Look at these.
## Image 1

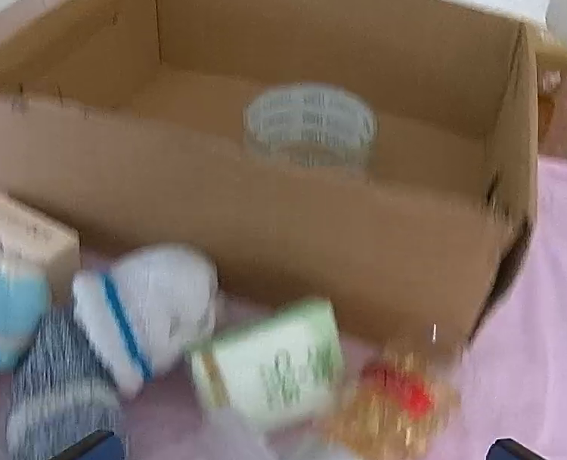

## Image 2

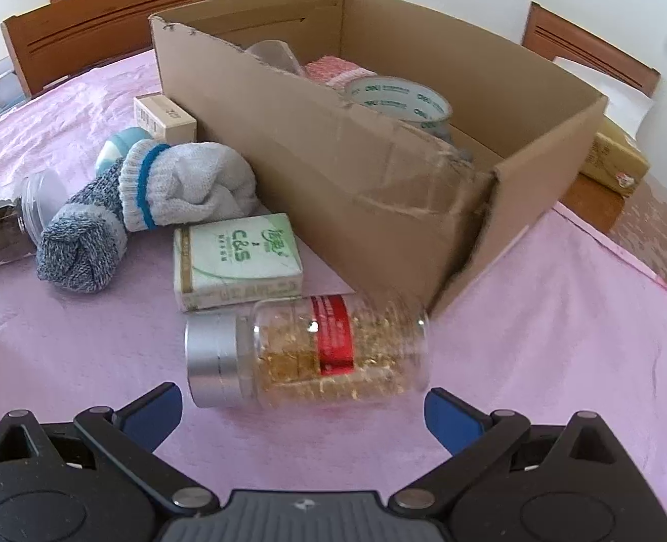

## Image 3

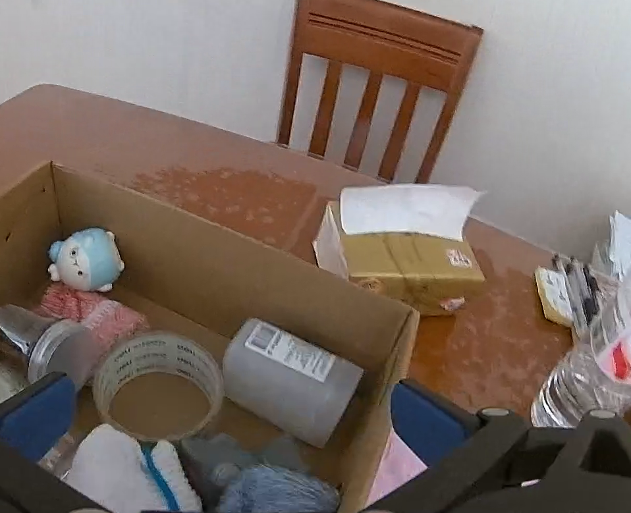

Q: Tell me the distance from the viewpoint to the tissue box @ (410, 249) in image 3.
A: 41.6 cm.
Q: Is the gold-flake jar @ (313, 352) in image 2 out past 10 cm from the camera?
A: Yes.
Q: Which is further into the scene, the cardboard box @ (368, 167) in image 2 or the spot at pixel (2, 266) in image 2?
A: The spot at pixel (2, 266) in image 2.
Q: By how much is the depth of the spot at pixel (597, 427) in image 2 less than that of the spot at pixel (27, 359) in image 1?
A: 14.9 cm.
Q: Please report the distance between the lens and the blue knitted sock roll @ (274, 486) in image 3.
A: 22.7 cm.
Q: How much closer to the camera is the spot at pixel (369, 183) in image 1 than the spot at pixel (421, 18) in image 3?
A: 69.7 cm.
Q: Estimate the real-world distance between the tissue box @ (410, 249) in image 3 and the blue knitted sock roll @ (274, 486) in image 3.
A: 24.6 cm.
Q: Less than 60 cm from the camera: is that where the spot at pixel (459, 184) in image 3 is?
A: No.
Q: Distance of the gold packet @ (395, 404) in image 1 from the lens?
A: 20.5 cm.
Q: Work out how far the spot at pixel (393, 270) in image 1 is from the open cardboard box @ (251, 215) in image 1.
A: 6.3 cm.
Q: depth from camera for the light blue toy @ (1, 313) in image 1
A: 22.1 cm.
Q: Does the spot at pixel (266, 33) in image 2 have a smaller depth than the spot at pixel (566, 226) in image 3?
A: Yes.
